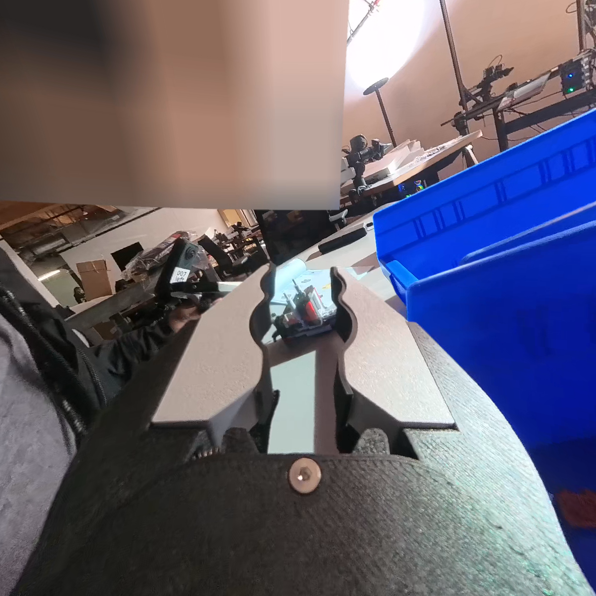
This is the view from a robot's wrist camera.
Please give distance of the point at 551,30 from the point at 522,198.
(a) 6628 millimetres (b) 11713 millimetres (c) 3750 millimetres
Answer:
c
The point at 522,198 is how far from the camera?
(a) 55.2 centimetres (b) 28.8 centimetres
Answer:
b
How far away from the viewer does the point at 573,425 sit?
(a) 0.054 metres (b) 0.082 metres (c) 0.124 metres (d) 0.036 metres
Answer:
c
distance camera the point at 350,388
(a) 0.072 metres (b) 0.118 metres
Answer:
a
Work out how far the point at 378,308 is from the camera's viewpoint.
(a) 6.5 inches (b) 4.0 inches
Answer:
b
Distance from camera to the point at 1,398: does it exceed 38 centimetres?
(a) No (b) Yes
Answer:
a
